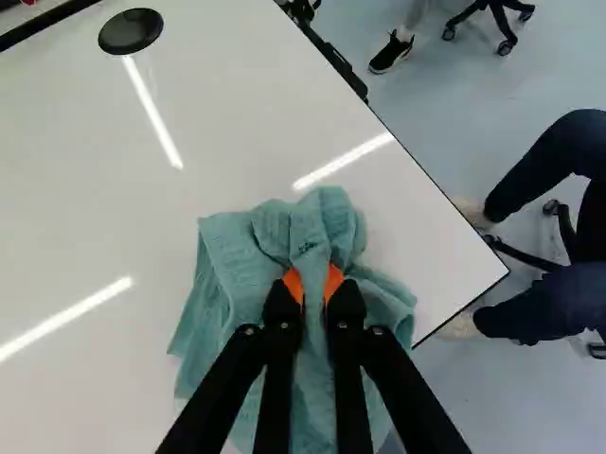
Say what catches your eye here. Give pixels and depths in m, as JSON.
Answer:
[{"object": "round black cap", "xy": [131, 31], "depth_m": 0.290}, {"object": "green towel", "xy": [238, 260], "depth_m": 0.158}]

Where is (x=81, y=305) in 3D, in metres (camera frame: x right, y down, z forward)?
(-0.210, 0.064, 0.204)

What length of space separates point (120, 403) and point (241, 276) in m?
0.162

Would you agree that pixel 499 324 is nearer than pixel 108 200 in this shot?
No

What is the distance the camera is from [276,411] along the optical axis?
0.088 m

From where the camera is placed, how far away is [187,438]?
0.079 m

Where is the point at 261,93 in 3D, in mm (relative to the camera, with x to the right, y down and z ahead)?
(-59, -170, 268)

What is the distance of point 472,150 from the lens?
3.853 ft

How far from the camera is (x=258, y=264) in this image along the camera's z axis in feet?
0.516

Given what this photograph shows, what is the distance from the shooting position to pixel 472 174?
1139mm

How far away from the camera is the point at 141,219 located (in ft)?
0.740

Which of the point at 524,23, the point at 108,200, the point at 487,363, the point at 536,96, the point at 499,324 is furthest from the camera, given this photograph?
the point at 524,23

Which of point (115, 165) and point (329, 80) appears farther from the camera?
point (329, 80)

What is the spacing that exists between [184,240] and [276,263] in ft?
0.389

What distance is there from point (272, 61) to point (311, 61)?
0.050 m

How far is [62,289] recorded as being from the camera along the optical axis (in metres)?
0.207

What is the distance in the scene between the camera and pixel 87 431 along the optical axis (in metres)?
0.178

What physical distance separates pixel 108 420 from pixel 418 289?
289mm
